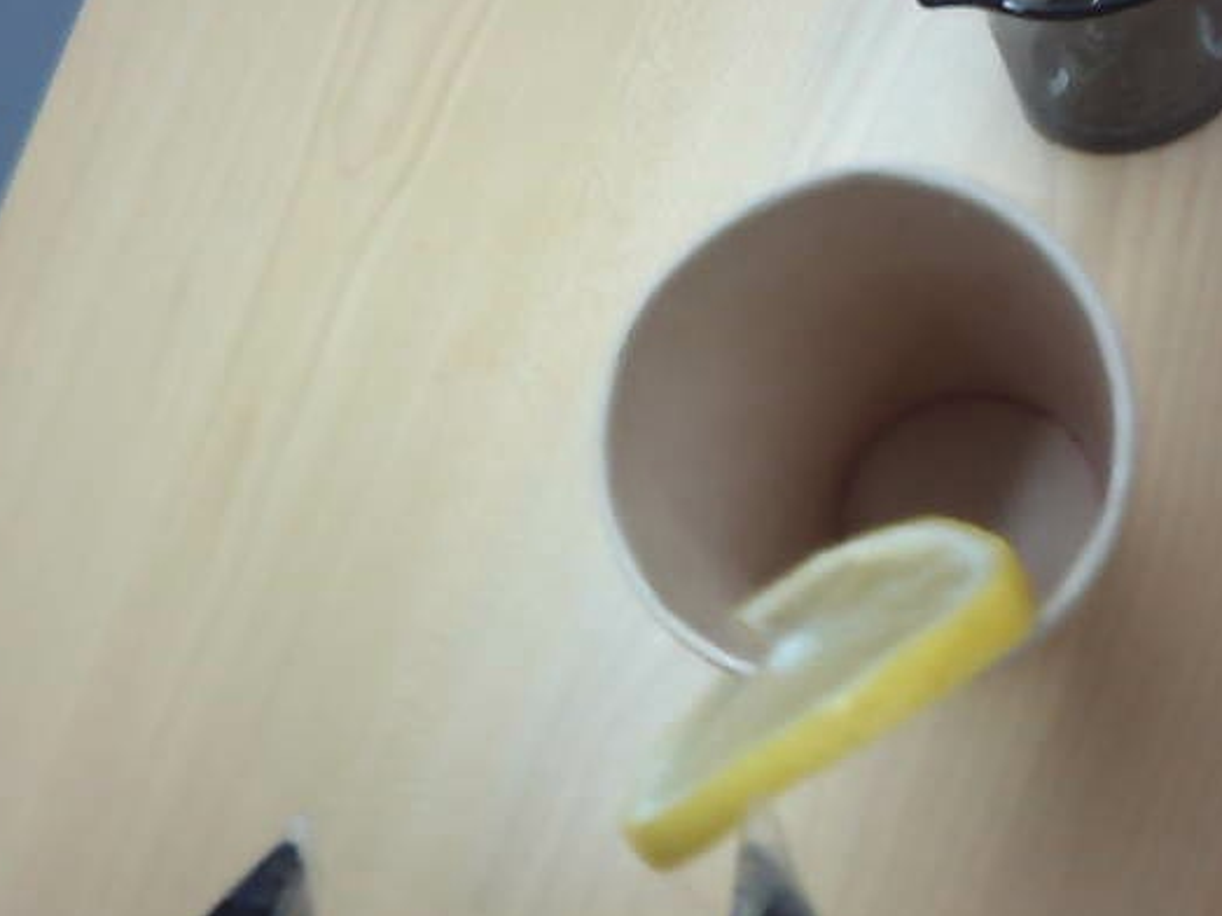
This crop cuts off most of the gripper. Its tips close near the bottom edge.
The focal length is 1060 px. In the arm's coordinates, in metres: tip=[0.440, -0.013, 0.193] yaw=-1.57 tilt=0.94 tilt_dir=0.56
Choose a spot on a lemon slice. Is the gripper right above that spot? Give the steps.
Lemon slice: at (896, 613)
Spot straight below the gripper: (697, 860)
Offset right in the image ≈ 0.018 m
Offset up in the image ≈ 0.029 m
Image right, in the arm's axes = (cos(yaw), sin(yaw)) = (cos(-1.57), sin(-1.57)) = (0.001, -1.000)
Image up, in the arm's axes = (-sin(yaw), cos(yaw)) = (1.000, 0.001)
Move = offset right × image right + offset up × image up = 0.018 × (0.001, -1.000) + 0.029 × (1.000, 0.001) = (0.029, -0.018) m
Target = tip + move = (0.440, -0.013) + (0.029, -0.018) = (0.469, -0.031) m
Distance to move = √(0.029² + (-0.018)²) = 0.034 m
Lined up (within 0.02 m)? 0.034 ≥ 0.02, so no
